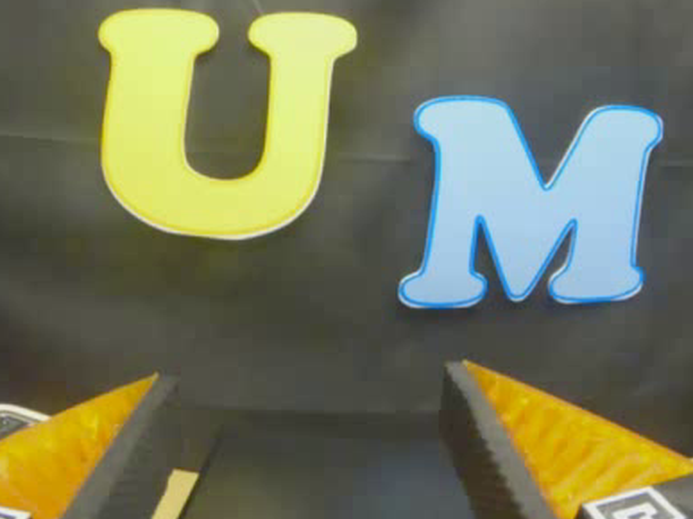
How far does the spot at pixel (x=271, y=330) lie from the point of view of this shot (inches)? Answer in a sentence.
From the lens, the spot at pixel (x=271, y=330) is about 30.3 inches away.
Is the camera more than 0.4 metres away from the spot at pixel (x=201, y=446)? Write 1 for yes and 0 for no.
1
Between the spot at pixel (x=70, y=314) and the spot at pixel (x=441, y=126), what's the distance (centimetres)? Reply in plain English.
Straight-line distance, the spot at pixel (x=70, y=314) to the spot at pixel (x=441, y=126): 59.4 centimetres.
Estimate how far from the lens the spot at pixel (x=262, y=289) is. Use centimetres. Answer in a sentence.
The spot at pixel (x=262, y=289) appears at a camera distance of 75.8 centimetres.
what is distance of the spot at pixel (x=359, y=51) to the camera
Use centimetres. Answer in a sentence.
The camera sees the spot at pixel (x=359, y=51) at a depth of 70.9 centimetres.
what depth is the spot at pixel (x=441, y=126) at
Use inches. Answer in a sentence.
From the viewpoint of this photo, the spot at pixel (x=441, y=126) is 28.6 inches away.
